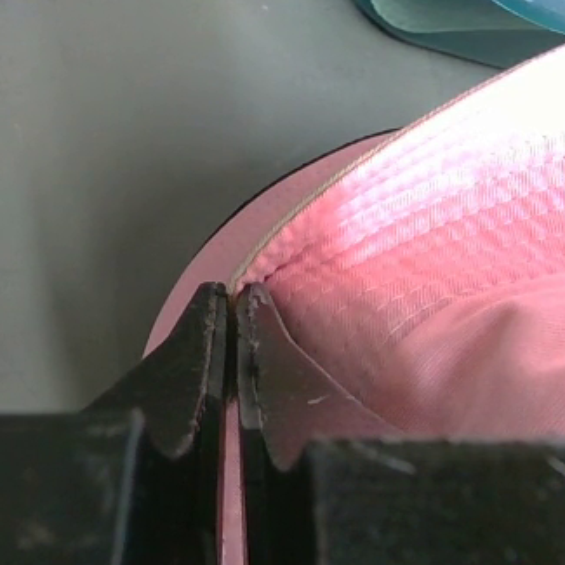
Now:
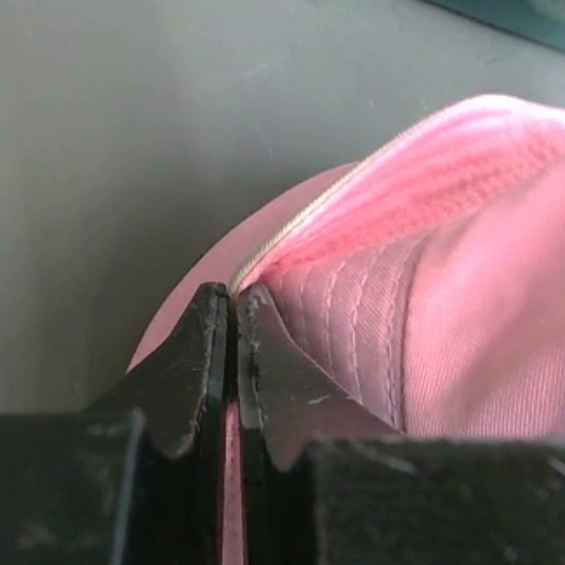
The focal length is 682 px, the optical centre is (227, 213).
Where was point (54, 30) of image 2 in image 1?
[82, 143]
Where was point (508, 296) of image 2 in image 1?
hidden
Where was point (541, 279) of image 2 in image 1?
hidden
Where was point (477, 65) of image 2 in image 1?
hidden
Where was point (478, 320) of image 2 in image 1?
hidden
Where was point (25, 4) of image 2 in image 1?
[53, 119]
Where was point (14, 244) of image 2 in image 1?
[46, 367]
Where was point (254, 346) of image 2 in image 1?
on the gripper
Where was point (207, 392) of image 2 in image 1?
on the gripper
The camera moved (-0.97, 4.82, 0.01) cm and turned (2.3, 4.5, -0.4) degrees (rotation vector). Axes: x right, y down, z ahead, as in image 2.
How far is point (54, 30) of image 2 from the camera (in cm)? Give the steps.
Same point in image 1: (82, 143)
Lens distortion: small
With the camera's turn undone = (82, 143) rotated by (-2.3, -4.5, 0.4) degrees = (26, 168)
Parallax in y = 168 - 30 = 138 px
Pixels from centre = 168 - 213 = -45 px
Depth = (focal length × move down - pixels from centre × move ahead) / parallax = (682 × 4.82 - (-45) × 0.01) / 138 = (3287.24 - (-0.45)) / 138 = 3287.69 / 138 = 23.8 cm
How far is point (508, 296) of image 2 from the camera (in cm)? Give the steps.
Same point in image 1: hidden, so can't triangulate
Estimated depth ≈ 14.8 cm
